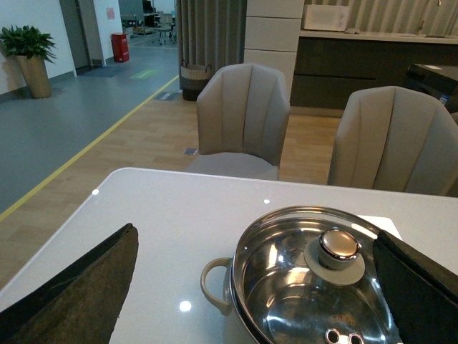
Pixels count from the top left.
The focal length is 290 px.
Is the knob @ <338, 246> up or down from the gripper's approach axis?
Down
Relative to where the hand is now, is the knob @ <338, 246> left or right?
Right
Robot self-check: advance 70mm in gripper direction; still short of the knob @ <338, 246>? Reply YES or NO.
YES
